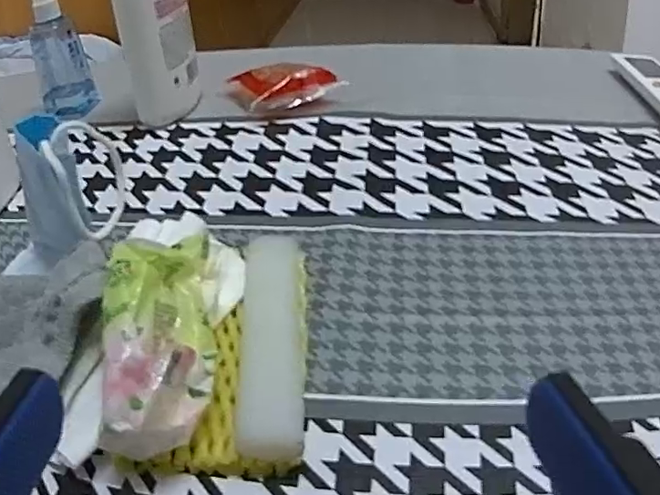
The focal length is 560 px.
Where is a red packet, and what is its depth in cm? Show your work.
Pixel: (284, 82)
Opposite edges: (233, 99), (337, 76)
Size in pixels = sqrt((337 - 233)^2 + (99 - 76)^2) = 107 px
True size ≈ 8.3 cm
Depth = focal length * true size / size in pixels = 560 * 8.3 / 107 = 43.4 cm
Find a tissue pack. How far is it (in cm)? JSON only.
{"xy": [157, 342], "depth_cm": 17.2}
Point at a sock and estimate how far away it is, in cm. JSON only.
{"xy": [2, 324], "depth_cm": 21.5}
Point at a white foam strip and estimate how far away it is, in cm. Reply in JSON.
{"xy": [275, 333], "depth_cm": 20.3}
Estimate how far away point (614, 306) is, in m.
0.219
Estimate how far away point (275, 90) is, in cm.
39.0
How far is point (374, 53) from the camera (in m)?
0.498
